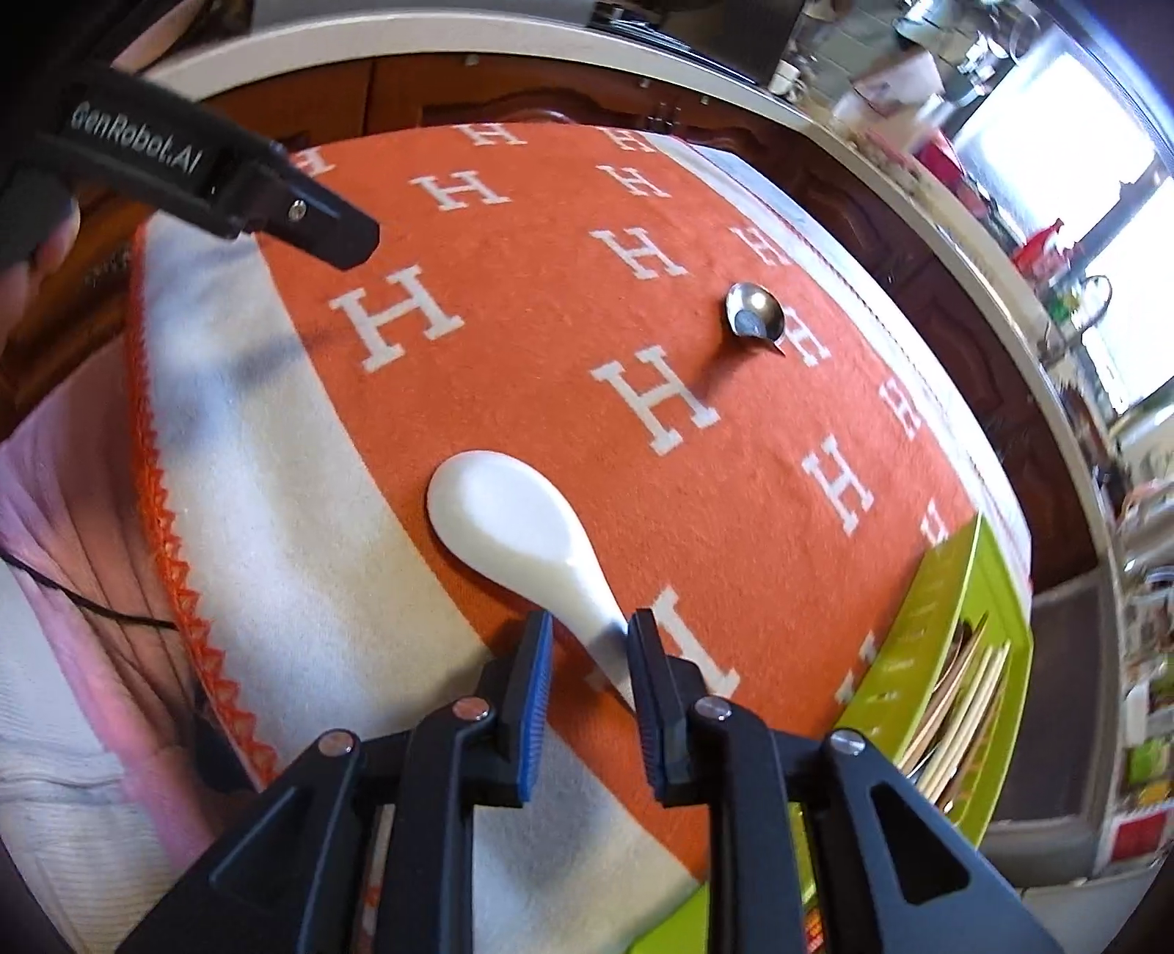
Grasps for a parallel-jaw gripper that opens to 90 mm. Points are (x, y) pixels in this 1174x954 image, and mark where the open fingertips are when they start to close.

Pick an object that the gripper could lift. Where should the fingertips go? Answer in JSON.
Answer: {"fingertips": [[707, 293], [790, 338]]}

